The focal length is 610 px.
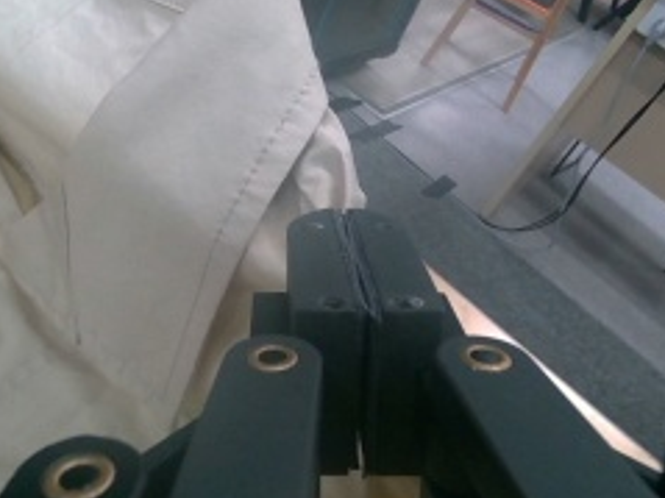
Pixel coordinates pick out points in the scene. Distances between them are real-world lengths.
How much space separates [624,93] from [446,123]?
694 millimetres

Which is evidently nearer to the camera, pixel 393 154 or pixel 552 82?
pixel 393 154

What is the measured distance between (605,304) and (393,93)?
0.903 meters

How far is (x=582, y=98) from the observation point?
1405 millimetres

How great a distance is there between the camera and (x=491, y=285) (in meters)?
1.512

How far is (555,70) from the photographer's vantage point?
2654 millimetres

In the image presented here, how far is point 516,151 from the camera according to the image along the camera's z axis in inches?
79.83

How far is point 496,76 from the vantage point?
237.8 centimetres

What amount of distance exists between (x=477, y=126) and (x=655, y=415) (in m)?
1.035

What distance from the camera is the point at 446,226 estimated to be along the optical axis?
1.602 metres

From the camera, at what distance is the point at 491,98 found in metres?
2.231

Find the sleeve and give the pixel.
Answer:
[121,98]

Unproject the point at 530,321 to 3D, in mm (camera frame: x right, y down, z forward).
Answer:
(466, 170, 1478)

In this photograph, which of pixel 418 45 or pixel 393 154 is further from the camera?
pixel 418 45

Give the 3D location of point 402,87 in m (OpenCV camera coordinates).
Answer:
(0.232, -0.545, 2.037)

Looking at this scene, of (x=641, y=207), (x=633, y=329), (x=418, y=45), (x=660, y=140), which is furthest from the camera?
(x=418, y=45)

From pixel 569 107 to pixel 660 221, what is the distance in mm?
845

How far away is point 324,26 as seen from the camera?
1.689 m
